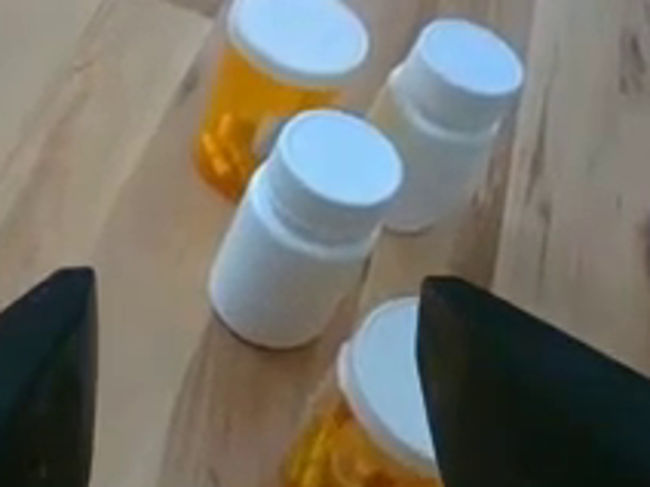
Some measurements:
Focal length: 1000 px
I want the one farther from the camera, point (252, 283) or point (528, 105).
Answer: point (528, 105)
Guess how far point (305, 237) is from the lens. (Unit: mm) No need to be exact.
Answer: 278
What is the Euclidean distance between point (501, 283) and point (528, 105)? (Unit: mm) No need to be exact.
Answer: 107
